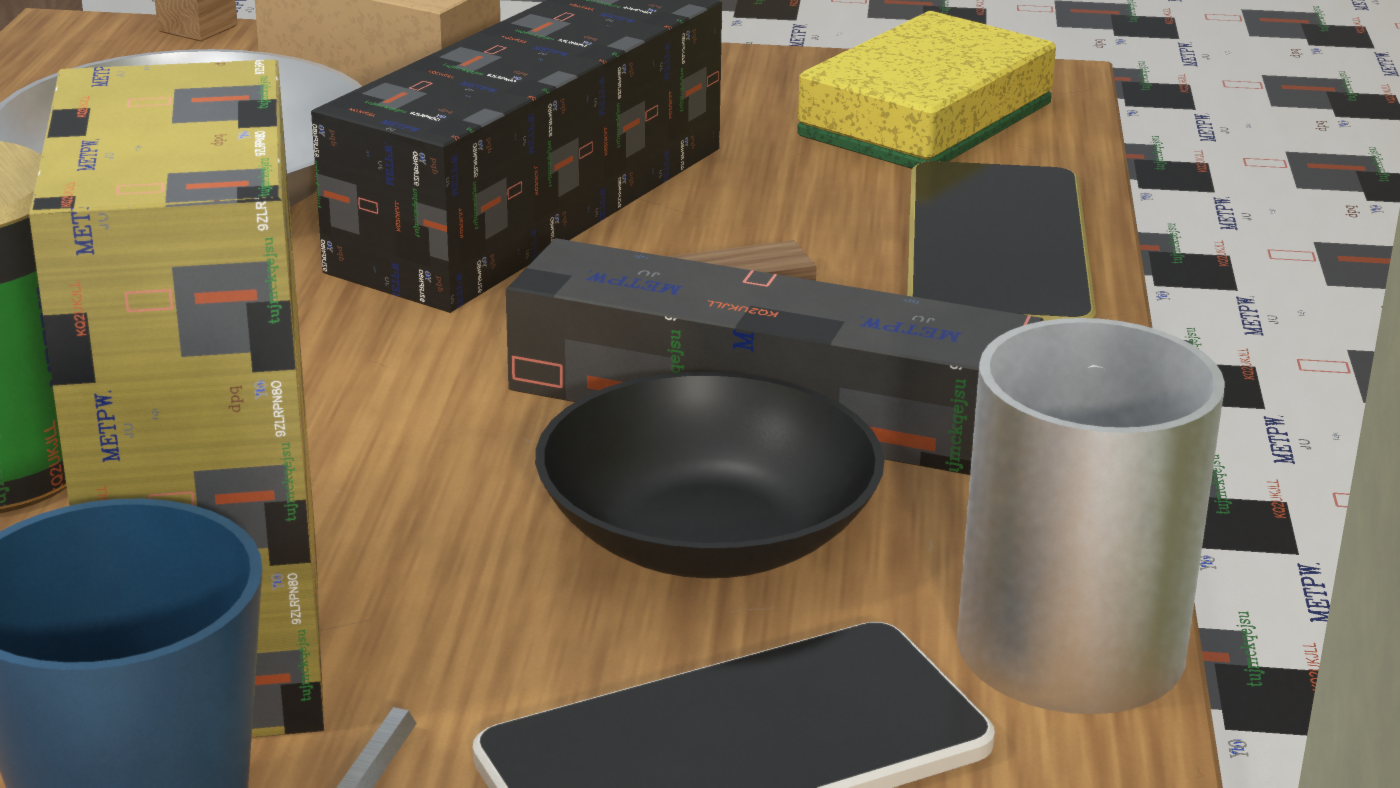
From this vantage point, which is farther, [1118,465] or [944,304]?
[944,304]

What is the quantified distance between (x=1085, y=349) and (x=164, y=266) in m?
0.280

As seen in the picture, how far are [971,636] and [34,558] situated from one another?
278 millimetres

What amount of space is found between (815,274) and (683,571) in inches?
9.23

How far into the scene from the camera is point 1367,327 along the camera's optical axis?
2.331 m

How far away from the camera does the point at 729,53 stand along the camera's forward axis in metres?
1.180

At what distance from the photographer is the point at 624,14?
101.4 centimetres

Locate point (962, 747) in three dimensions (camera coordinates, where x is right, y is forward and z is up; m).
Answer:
(0.076, 0.661, -0.102)

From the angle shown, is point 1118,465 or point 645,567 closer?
point 1118,465

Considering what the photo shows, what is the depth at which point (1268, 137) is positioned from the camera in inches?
109.19

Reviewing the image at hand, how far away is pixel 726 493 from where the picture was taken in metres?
0.790

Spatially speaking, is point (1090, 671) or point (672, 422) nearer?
point (1090, 671)

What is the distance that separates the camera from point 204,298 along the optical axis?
0.603 m

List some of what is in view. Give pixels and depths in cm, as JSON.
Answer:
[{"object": "sponge", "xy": [925, 89], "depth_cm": 105.2}, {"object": "phone", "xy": [755, 724], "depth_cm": 66.8}]

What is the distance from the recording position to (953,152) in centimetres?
105.8

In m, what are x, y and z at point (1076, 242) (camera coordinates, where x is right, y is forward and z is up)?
(0.158, 0.964, 0.064)

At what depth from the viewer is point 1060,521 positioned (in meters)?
0.659

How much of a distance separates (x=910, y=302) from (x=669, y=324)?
0.088 meters
